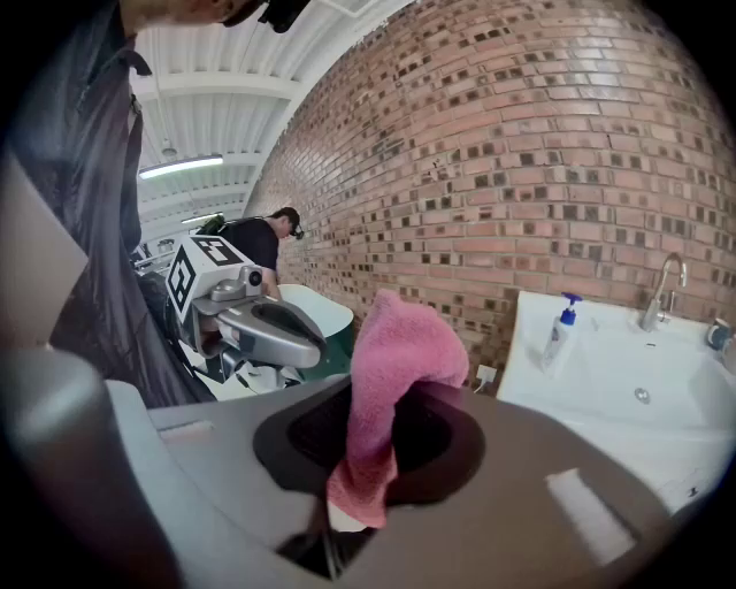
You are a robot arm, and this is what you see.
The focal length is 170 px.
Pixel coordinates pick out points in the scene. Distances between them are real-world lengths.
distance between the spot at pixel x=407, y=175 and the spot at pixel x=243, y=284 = 84.5 cm
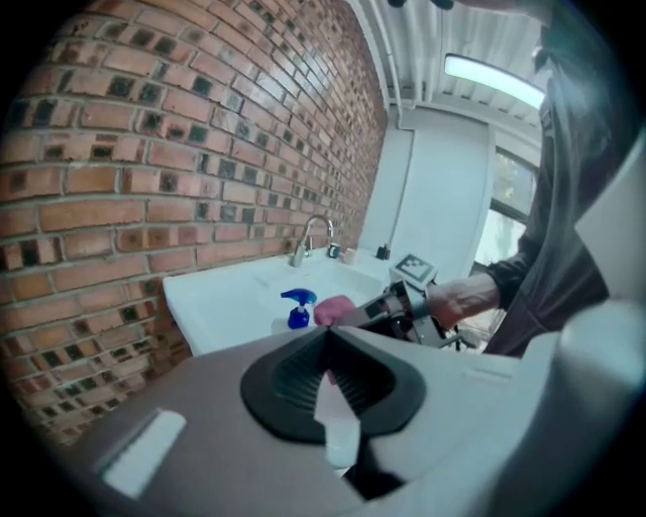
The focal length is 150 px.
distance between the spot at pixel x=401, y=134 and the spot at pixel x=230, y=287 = 235.3 cm
